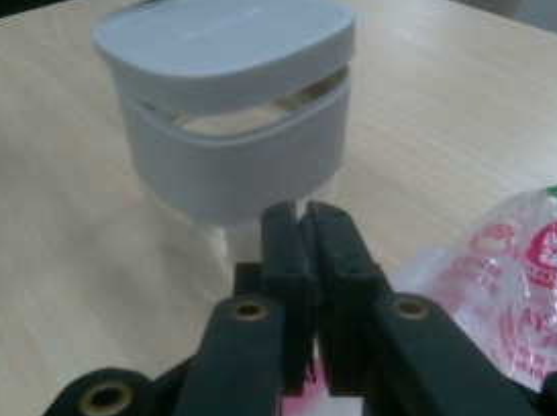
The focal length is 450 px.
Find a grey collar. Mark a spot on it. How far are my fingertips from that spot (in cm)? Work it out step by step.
Where the fingertips would meet: at (295, 234), depth ≈ 11.2 cm
Grey collar: at (237, 156), depth ≈ 13.1 cm
Forward = object depth − fingertip depth = 13.1 − 11.2 = 1.9 cm
Right of the fingertips ≈ -1.6 cm
Down from the fingertips ≈ -2.2 cm
Distance = √(forward² + right² + down²) = √(1.9² + (-1.6)² + (-2.2)²) = 3.3 cm
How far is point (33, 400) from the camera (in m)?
0.177
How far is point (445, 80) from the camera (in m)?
0.351
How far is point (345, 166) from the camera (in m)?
0.277
